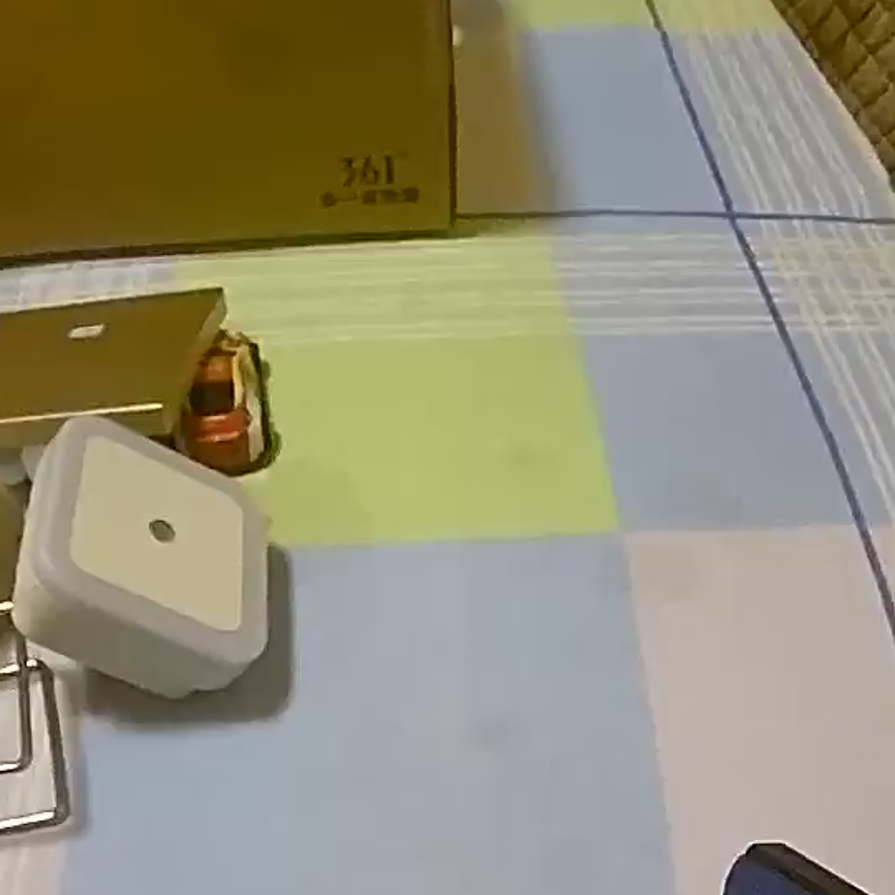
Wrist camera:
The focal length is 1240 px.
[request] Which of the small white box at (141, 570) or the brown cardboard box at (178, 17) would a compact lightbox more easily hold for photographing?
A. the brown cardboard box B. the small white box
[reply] B.
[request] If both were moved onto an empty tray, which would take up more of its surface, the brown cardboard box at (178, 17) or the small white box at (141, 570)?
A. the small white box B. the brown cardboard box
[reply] B.
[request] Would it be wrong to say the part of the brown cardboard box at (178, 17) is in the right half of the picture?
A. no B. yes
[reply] B.
